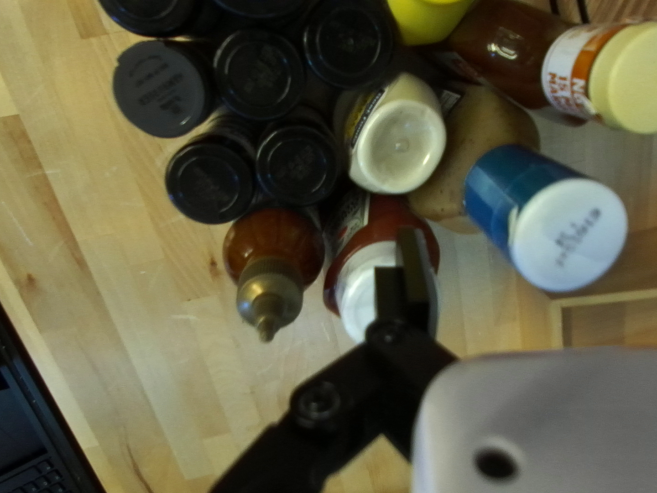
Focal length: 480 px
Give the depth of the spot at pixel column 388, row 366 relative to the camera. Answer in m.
Approximately 0.107 meters.
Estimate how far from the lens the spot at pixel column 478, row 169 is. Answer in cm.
18.6 centimeters or so.
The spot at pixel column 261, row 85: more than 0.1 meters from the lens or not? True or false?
True
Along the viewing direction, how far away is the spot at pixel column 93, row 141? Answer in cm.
I'd say 34.3 centimeters.
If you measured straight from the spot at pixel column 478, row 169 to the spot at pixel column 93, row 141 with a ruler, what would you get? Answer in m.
Close to 0.275 meters.
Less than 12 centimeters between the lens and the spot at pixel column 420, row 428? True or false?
True
